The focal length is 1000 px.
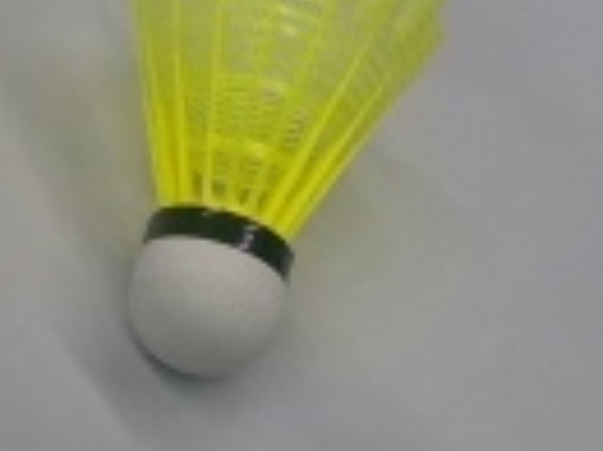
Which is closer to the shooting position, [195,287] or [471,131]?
[195,287]

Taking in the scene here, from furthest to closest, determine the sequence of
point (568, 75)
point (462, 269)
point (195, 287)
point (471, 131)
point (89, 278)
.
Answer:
point (568, 75) > point (471, 131) > point (462, 269) > point (89, 278) > point (195, 287)

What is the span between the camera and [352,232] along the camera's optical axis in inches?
8.55

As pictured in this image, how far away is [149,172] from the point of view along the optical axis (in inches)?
8.03

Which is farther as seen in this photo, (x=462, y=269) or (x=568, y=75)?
(x=568, y=75)

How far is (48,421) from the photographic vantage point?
6.37 inches

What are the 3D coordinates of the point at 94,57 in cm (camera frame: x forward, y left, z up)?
(21.9, 4.6, 3.7)

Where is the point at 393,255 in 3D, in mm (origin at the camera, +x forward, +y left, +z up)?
(218, -19, -6)

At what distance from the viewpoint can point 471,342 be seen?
21.1cm

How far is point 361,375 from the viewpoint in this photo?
194 mm

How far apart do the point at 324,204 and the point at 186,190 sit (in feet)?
0.173

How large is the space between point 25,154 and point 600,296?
0.434 ft

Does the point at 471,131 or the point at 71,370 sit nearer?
the point at 71,370

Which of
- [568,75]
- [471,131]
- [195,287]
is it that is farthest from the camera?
[568,75]

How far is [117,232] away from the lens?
19.1 centimetres

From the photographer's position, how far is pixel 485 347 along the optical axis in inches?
8.35

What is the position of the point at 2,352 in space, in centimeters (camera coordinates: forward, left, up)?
(16.6, 5.1, -2.1)

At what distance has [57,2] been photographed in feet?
0.738

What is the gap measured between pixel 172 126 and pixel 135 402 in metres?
0.049

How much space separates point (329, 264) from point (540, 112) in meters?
0.094

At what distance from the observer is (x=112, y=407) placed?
16.8 cm

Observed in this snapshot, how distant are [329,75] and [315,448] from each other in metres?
0.066

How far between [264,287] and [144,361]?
0.028 meters
